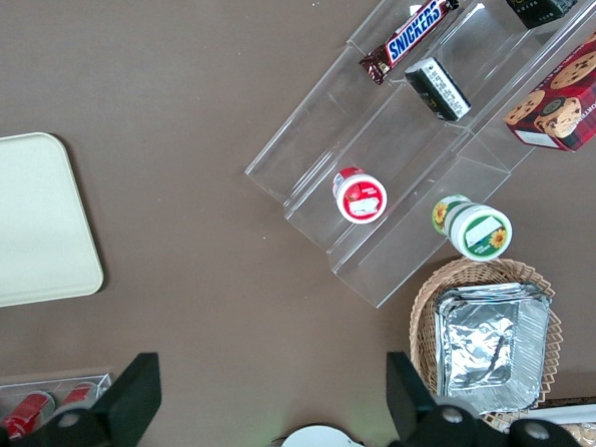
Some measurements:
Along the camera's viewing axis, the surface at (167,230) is 62 centimeters out.
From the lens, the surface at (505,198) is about 62 centimeters away.
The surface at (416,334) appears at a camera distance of 64 centimeters.
